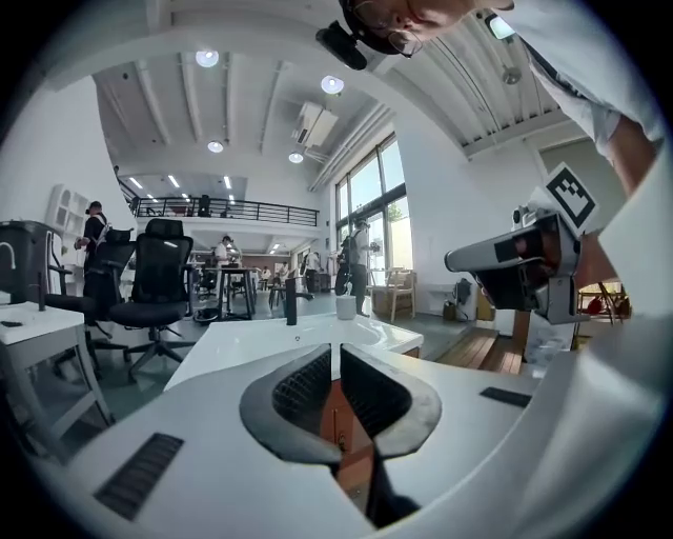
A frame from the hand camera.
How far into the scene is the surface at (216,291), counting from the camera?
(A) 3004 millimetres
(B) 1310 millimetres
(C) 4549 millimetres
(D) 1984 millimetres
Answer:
(A)
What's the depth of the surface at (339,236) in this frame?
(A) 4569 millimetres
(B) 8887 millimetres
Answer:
(A)
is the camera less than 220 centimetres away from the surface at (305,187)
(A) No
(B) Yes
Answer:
(A)
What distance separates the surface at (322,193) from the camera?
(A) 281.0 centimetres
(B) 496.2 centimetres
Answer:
(B)
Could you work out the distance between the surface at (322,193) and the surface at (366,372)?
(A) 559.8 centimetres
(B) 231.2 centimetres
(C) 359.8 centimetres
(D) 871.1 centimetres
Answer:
(A)
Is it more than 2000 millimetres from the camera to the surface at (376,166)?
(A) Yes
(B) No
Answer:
(A)
